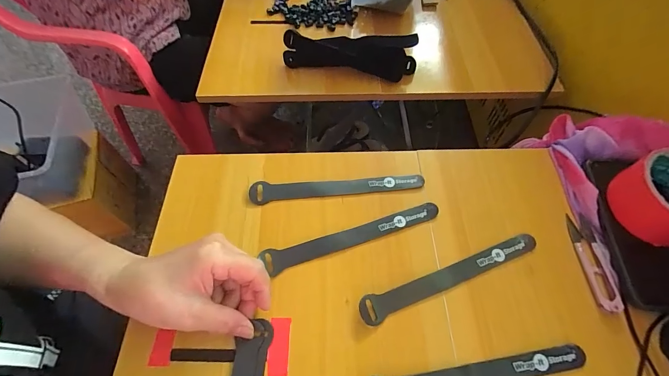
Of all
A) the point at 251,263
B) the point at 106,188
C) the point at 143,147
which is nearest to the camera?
the point at 251,263

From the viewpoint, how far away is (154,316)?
247mm

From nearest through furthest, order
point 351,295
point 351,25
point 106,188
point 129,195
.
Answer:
1. point 351,295
2. point 351,25
3. point 106,188
4. point 129,195

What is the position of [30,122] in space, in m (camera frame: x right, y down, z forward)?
(-0.756, -0.162, 0.807)

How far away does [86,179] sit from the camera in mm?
848

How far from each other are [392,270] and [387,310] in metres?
0.039

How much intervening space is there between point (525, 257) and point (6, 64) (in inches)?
83.56

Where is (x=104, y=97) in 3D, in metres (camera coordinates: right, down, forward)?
(-0.584, -0.229, 0.822)

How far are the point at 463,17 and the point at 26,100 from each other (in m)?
1.063

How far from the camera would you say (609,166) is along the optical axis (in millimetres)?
366

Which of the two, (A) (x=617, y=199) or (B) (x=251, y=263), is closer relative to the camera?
(B) (x=251, y=263)

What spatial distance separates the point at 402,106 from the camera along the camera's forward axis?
1.142 meters

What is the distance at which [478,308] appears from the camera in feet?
1.005

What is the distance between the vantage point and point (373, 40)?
52.5 centimetres

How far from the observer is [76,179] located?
830 mm

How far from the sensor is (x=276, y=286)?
0.318m

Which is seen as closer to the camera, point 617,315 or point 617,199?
point 617,315

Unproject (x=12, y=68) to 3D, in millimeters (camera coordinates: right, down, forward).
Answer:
(-1459, -543, 1470)

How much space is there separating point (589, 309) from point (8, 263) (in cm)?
53.2

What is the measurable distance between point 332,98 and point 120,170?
77.4 cm

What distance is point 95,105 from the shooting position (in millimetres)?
1244

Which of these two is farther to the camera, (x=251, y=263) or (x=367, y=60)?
(x=367, y=60)

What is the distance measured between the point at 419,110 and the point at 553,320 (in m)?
0.918
